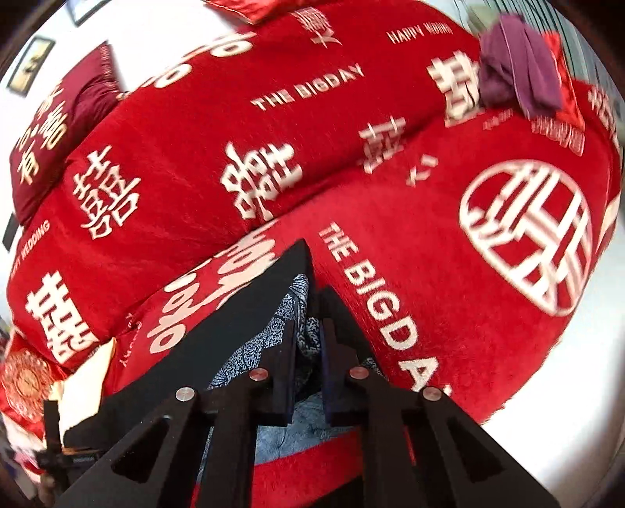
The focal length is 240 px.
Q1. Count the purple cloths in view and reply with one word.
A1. One

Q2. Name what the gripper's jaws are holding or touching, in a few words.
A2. Dark blue-and-white patterned fabric

Q3. From the camera, how far is pixel (405, 393)?
A3. 70 millimeters

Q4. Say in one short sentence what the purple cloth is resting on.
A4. The purple cloth is on the red bedding.

Q5. Depth to the bedspread at (391, 176), please.
A5. 489 millimeters

